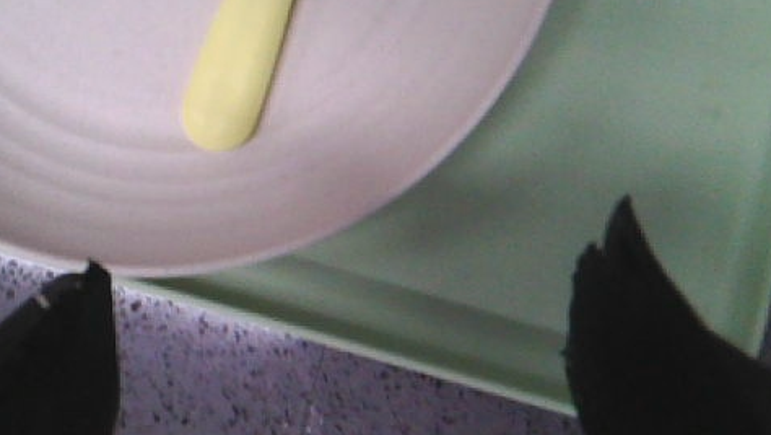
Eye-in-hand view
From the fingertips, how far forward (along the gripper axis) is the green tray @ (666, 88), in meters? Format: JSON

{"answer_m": 0.126}

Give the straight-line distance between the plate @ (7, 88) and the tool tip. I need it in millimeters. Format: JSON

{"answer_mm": 156}

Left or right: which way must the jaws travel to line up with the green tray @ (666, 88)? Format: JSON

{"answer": "right"}

